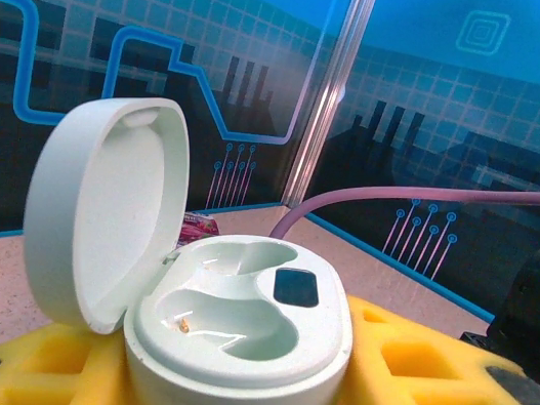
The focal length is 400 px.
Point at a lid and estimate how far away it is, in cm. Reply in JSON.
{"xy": [106, 201], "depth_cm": 7.5}
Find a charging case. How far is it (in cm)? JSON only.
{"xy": [236, 321], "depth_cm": 7.1}
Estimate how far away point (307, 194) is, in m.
1.003
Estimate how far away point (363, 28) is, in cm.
89.6
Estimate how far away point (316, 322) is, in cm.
6.6
